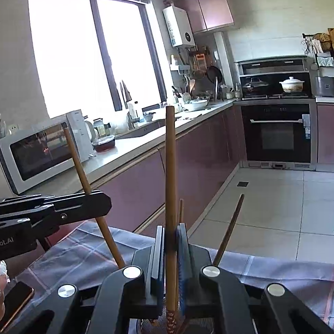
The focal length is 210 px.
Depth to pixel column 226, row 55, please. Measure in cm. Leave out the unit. 243
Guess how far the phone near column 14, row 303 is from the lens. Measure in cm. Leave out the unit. 30
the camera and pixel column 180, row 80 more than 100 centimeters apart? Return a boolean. true
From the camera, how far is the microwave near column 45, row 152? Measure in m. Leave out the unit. 0.80
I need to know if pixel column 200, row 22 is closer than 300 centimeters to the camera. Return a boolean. true
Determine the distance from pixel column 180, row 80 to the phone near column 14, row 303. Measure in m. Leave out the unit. 2.49
